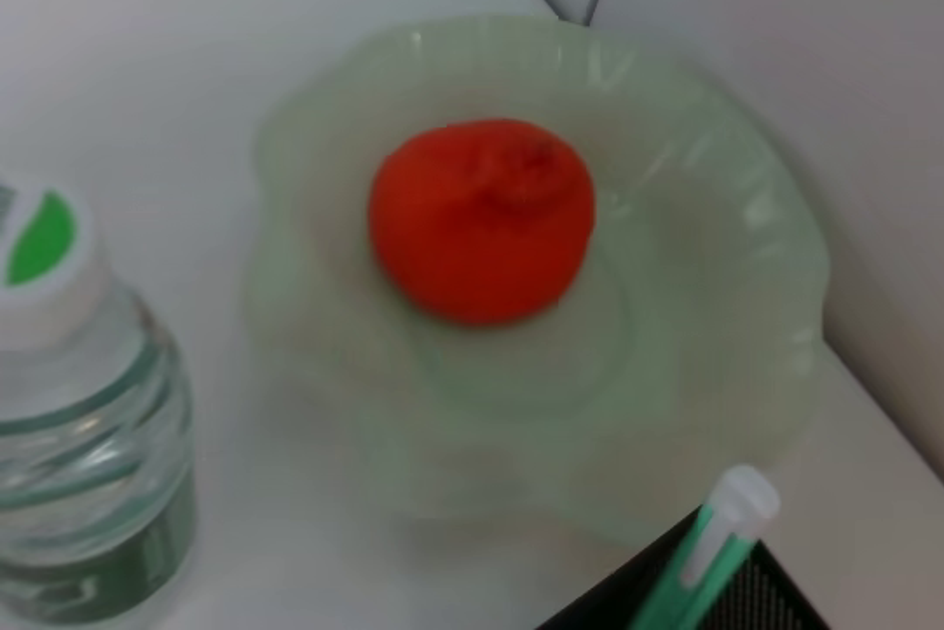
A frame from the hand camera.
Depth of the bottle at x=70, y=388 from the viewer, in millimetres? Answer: Roughly 217 mm
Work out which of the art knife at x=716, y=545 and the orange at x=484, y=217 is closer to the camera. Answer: The art knife
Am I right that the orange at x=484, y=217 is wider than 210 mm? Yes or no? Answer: No
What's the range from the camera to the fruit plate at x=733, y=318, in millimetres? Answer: Roughly 418 mm
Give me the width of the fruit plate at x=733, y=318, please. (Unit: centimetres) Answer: Roughly 20.9 cm
